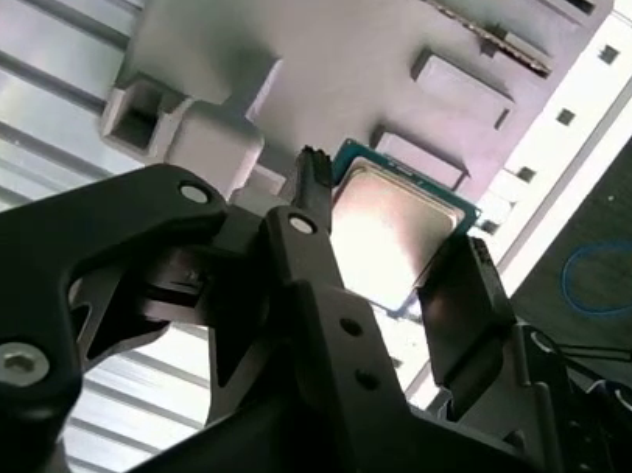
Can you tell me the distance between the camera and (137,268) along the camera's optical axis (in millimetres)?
102

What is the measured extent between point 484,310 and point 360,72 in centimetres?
23.8

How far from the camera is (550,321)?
1412mm

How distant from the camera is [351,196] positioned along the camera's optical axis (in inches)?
5.70

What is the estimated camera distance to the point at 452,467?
0.259 ft

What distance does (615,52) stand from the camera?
0.339 meters

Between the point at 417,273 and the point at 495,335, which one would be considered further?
the point at 417,273

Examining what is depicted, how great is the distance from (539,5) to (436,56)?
60 mm

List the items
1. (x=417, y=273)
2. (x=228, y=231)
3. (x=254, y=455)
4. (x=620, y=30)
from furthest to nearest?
1. (x=620, y=30)
2. (x=417, y=273)
3. (x=228, y=231)
4. (x=254, y=455)

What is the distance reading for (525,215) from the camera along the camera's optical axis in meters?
0.382

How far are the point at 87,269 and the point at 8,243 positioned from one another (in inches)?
0.40

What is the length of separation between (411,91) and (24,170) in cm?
23.6

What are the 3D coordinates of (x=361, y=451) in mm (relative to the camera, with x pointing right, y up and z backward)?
(5, -24, -67)

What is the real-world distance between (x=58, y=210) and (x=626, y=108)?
1.138 ft

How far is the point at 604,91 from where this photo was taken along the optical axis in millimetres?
348

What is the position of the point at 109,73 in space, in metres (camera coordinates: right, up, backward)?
(-0.115, 0.091, -0.354)

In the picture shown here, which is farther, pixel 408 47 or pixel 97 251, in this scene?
pixel 408 47

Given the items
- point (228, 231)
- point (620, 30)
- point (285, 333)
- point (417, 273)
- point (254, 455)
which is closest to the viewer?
point (254, 455)

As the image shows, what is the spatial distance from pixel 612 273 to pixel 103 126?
129.7 centimetres

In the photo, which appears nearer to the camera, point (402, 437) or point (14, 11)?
point (402, 437)

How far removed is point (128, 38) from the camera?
13.60 inches

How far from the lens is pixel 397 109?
0.349 metres

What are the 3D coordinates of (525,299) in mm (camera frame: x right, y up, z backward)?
(481, -145, -1389)
